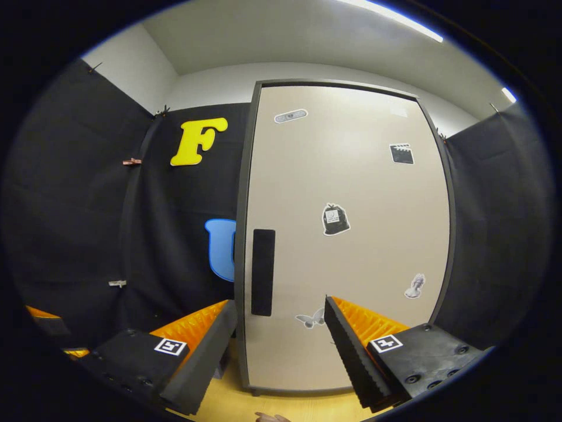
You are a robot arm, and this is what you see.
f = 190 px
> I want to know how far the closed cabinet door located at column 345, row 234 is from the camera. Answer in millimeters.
237 millimeters.
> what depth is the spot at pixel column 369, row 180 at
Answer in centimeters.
24.3 centimeters.
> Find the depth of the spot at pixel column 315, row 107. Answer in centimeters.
27.6 centimeters.
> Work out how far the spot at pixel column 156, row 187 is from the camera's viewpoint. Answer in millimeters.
743 millimeters.
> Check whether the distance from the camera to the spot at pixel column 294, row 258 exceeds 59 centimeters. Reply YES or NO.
NO.
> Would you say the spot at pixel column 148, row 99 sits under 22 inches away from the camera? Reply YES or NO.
NO.
